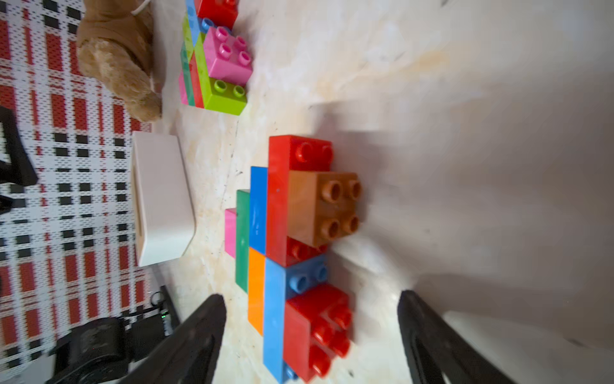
camera depth of the orange block seen at (256, 258)	12.9 cm
up-down alignment to the red block seen at (318, 314), tool frame	down: 0.8 cm
L/R offset from the gripper to the orange block seen at (256, 258)	left: 3.2 cm
the blue block seen at (259, 172) offset from the gripper tips along pointing direction	5.5 cm
planar TCP move to the blue block seen at (259, 172)	left: 3.0 cm, up: 3.9 cm
